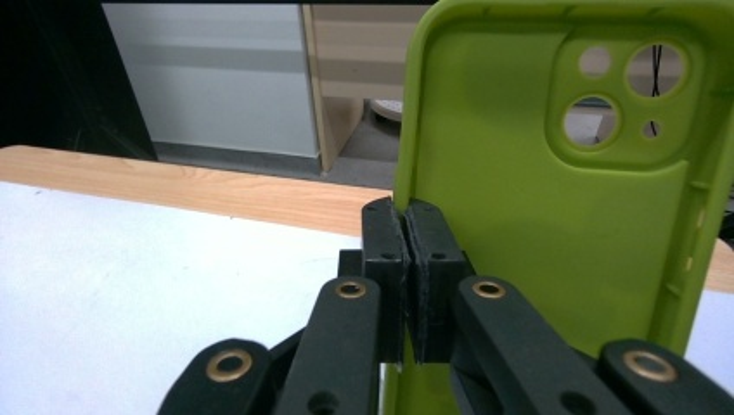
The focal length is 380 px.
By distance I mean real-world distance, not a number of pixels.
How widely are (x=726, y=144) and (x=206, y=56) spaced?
1.531 m

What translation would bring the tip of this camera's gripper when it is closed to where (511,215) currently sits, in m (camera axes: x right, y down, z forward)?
(0.036, -0.004, 0.004)

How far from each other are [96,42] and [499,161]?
4.744 feet

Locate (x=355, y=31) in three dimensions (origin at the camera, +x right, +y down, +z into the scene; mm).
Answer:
(-33, -565, 1209)

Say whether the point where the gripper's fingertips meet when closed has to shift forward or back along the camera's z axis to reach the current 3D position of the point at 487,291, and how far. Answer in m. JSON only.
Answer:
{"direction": "back", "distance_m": 0.044}

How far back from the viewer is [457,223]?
0.119 meters

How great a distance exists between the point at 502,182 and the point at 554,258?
0.095 ft

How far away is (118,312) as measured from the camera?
9.44 inches

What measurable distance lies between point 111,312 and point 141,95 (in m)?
1.597

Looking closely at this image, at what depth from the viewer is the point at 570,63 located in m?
0.103

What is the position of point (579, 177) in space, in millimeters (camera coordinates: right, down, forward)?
(63, -9, 111)

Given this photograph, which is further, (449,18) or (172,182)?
(172,182)

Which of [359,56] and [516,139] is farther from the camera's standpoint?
[359,56]

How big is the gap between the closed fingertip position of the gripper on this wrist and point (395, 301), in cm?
3.9

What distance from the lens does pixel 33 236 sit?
0.306 meters

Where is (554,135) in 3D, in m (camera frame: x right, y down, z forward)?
(0.055, -0.021, 0.108)

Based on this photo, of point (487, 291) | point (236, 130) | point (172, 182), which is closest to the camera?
point (487, 291)

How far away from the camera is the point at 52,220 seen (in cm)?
32.2

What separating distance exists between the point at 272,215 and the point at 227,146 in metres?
1.367

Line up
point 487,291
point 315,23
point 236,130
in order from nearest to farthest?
point 487,291, point 315,23, point 236,130

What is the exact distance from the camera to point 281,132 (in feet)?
4.891

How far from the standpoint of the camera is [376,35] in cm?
120.0

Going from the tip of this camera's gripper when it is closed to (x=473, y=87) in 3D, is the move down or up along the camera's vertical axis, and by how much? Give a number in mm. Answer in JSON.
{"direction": "up", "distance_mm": 41}

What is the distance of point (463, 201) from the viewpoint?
11.7cm

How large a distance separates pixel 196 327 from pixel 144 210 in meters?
0.155

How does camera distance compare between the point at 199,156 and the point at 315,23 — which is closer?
the point at 315,23

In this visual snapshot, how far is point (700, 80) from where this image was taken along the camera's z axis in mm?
99
